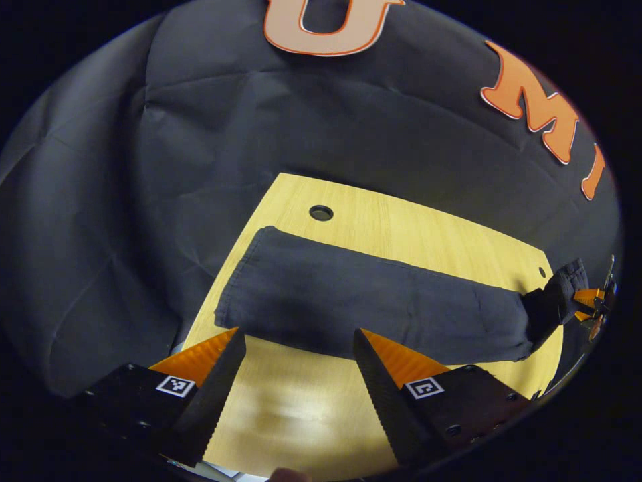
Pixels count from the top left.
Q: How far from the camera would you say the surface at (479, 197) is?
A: About 0.448 meters.
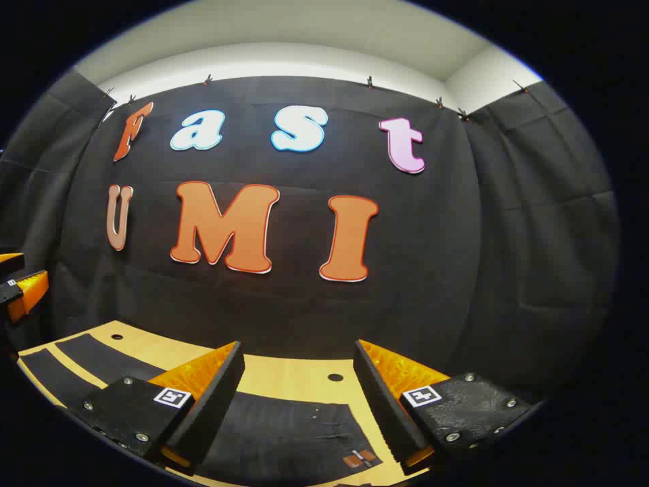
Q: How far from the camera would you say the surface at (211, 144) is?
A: About 0.604 meters.
